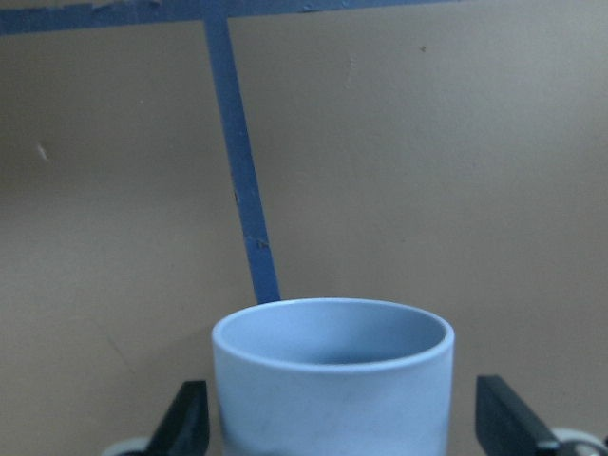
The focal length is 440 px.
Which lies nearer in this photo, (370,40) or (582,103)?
(370,40)

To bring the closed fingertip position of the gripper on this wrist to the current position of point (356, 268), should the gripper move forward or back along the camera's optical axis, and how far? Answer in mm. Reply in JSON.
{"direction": "forward", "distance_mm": 32}

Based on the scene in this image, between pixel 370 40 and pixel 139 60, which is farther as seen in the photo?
pixel 370 40

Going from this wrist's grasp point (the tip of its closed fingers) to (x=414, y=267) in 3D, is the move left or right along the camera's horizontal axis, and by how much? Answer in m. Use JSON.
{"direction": "right", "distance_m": 0.037}

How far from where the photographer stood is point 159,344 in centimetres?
17.3

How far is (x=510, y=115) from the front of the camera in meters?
0.213

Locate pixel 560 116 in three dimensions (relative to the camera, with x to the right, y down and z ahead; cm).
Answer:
(12.7, -5.6, 21.9)

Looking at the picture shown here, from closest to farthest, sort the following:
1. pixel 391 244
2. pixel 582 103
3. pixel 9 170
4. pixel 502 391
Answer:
1. pixel 502 391
2. pixel 9 170
3. pixel 391 244
4. pixel 582 103

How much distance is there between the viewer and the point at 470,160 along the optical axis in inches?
8.14

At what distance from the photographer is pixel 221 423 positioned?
0.488 ft

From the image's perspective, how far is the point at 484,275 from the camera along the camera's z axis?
8.13 inches

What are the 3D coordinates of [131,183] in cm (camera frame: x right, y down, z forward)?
(-6.8, -1.8, 17.3)

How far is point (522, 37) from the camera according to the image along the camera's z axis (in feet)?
0.707

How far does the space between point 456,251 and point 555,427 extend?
0.329 ft

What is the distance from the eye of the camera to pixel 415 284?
19.8 cm

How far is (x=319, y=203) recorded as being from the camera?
19.0cm

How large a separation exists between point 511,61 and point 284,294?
0.157m

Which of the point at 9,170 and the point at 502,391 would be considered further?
the point at 9,170

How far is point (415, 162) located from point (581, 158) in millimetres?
92

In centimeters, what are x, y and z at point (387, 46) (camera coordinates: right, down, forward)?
(3.7, -8.3, 19.9)

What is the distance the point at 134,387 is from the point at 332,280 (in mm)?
89

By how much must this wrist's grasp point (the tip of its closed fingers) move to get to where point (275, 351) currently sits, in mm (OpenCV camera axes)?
(-24, -10, 13)

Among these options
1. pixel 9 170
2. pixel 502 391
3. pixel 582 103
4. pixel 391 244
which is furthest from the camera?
pixel 582 103

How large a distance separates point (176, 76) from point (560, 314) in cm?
20.9

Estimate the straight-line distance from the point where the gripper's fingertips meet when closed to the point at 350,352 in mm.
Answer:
20

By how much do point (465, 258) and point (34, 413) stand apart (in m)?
0.188

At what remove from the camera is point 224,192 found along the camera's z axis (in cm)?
18.1
